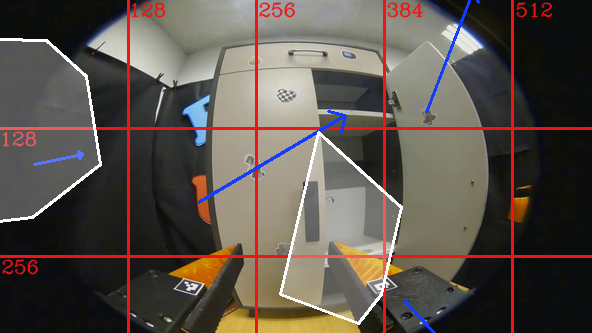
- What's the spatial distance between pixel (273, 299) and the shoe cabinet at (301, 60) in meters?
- 0.761 metres
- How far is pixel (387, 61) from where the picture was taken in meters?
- 0.393 metres
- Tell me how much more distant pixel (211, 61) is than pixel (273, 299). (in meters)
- 0.905 metres
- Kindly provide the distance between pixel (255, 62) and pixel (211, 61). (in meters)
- 1.438 metres
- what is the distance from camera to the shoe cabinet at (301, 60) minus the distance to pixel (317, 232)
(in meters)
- 0.054 metres
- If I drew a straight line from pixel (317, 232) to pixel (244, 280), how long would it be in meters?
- 0.247 metres
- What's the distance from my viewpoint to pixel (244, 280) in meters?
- 0.323 metres
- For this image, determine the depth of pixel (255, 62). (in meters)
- 0.373 metres
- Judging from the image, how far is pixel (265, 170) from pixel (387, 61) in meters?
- 0.549 metres
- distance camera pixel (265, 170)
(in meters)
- 0.348 metres
